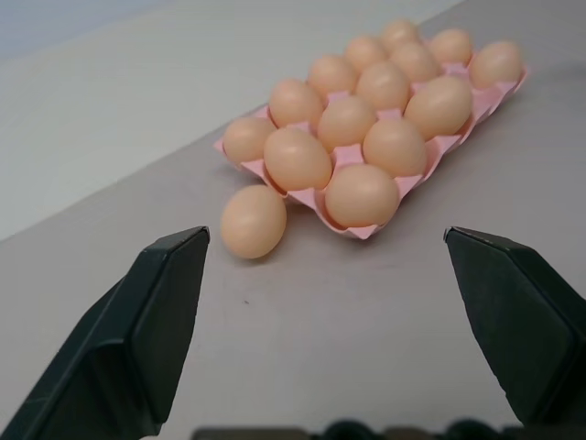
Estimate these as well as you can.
Query: Hey, how wide's the smooth pale orange egg at x=298, y=162? A rough figure will do.
Result: 4 cm
Query: Tell me how far into the scene the smooth pale orange egg at x=298, y=162 sits, measured from the camera.
1. 32 cm
2. 21 cm
3. 14 cm
Result: 2. 21 cm
